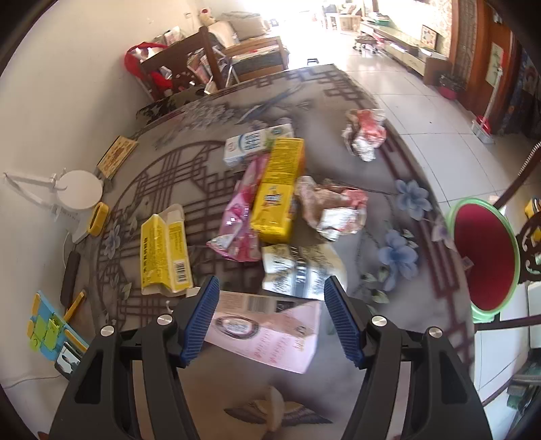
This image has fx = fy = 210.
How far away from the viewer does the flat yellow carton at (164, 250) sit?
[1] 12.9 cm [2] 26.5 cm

2

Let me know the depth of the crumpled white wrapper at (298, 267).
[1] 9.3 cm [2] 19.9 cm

2

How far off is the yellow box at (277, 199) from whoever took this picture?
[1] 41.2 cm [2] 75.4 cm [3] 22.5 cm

3

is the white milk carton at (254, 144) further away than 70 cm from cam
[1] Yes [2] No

2

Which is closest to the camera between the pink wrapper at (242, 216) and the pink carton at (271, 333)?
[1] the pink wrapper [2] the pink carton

2

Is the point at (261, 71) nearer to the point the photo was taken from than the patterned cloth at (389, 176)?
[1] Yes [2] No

2

